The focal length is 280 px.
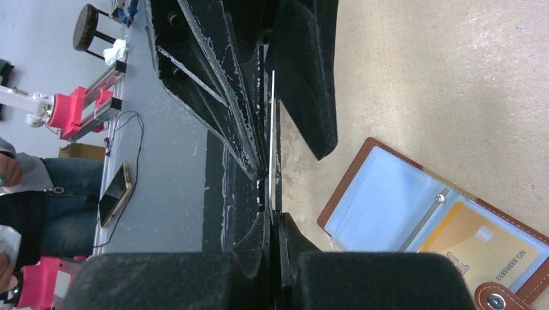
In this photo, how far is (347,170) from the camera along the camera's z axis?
0.276m

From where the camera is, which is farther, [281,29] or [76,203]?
[76,203]

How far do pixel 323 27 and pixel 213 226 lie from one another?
0.332m

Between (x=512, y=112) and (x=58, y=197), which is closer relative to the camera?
(x=512, y=112)

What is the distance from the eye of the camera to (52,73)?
2.176m

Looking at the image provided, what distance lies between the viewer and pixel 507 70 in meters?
0.208

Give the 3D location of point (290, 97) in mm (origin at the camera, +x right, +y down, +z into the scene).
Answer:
(6, -34, 158)

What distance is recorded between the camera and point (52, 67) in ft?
7.154

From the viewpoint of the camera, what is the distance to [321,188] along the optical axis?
300 millimetres

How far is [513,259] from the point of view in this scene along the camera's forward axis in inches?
7.08

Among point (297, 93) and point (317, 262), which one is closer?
point (317, 262)

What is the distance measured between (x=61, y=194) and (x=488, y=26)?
1124 mm

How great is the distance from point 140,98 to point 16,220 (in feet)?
1.867

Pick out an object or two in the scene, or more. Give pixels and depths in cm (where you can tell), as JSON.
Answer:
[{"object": "gold card", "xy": [479, 248], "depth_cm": 19.3}, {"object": "thin dark credit card", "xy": [272, 139]}]

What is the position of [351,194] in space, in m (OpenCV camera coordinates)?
(0.067, 0.033, 0.262)

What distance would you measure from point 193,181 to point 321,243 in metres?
0.249

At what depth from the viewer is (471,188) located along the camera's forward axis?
0.211 metres

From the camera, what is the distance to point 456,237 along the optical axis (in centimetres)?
20.4
